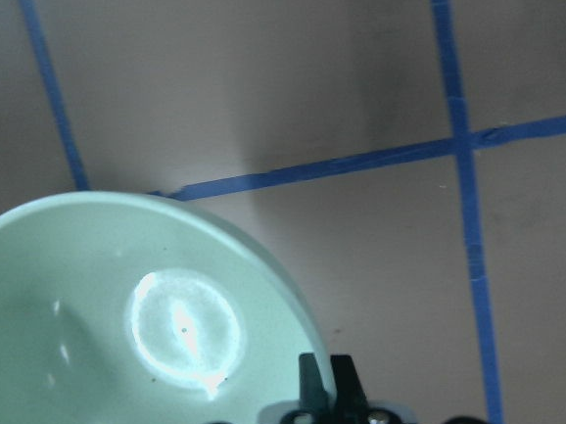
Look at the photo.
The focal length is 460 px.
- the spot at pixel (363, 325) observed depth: 29.7 cm
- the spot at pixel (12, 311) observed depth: 16.4 cm
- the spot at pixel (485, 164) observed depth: 25.9 cm
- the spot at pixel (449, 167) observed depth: 26.3 cm
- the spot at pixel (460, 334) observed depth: 28.7 cm
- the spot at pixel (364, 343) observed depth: 30.0 cm
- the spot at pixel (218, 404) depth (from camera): 19.1 cm
